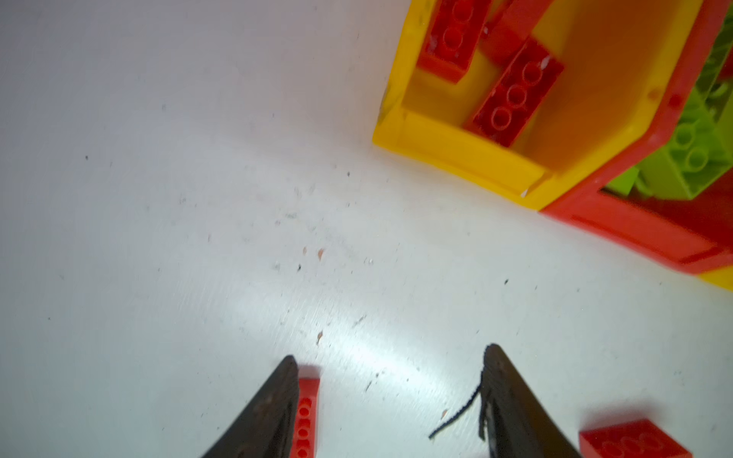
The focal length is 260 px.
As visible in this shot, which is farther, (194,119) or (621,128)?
(194,119)

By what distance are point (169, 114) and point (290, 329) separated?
17.4 centimetres

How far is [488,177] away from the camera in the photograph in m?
0.164

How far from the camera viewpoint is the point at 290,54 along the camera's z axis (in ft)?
0.602

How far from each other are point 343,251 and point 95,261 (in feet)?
0.617

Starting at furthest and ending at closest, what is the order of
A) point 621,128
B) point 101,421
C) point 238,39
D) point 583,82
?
point 101,421, point 238,39, point 583,82, point 621,128

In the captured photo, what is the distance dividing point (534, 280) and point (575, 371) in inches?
3.38

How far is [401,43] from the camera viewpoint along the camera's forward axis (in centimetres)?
11.7

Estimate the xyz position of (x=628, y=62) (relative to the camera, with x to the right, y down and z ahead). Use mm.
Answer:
(133, -78, 131)

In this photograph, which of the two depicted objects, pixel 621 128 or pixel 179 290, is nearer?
pixel 621 128

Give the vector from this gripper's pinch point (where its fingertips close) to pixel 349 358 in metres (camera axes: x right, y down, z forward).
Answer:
(-0.014, 0.051, 0.116)

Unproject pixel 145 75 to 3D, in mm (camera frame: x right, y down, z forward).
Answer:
(-158, -99, 182)

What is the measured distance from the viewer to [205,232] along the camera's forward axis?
0.195 metres

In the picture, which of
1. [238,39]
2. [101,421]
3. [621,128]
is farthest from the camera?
[101,421]

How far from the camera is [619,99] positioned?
0.420 feet

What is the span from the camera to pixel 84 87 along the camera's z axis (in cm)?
18.1

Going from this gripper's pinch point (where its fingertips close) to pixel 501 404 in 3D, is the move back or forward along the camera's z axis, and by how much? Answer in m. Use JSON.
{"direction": "back", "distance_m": 0.020}

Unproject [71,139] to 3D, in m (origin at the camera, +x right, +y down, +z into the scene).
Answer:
(-0.213, -0.057, 0.184)

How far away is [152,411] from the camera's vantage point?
208mm

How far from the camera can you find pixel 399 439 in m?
0.219

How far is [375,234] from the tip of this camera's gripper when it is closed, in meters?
0.114

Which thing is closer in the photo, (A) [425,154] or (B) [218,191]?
(A) [425,154]

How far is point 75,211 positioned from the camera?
0.190m

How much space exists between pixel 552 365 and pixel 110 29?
0.413 metres

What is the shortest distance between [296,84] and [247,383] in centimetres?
22.2

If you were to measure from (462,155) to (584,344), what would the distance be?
0.629ft

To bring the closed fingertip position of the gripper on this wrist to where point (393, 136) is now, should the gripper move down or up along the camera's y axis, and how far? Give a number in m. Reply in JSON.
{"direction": "up", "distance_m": 0.101}
